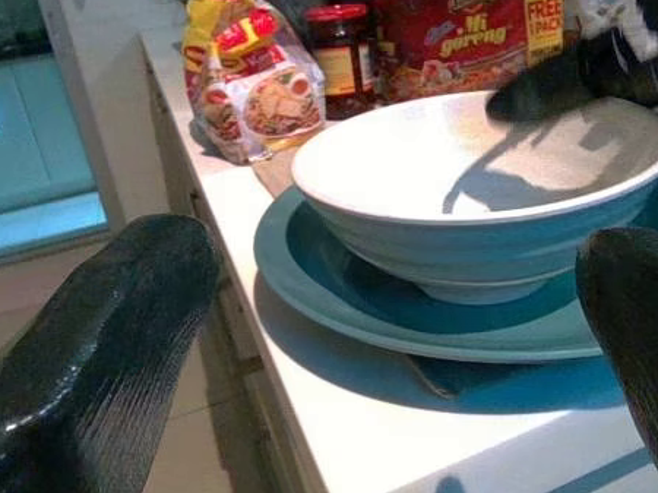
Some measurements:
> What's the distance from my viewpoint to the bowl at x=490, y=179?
Estimated at 31.6cm.
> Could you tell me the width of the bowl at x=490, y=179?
Approximately 12.0cm.
